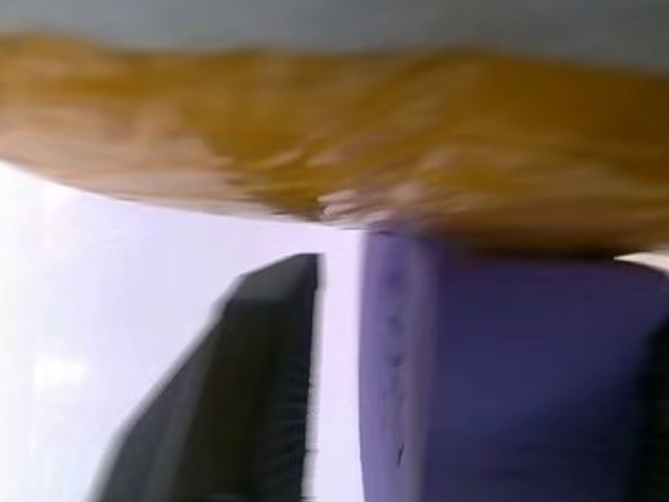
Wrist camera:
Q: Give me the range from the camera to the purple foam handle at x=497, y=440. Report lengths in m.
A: about 0.08 meters
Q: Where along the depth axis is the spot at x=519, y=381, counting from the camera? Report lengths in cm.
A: about 8 centimeters
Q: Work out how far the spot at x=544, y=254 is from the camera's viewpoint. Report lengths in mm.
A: about 76 millimeters
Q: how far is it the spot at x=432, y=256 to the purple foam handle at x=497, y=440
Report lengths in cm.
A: about 2 centimeters
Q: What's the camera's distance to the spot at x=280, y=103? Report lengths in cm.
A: about 6 centimeters
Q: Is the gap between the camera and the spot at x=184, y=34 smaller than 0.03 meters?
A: no
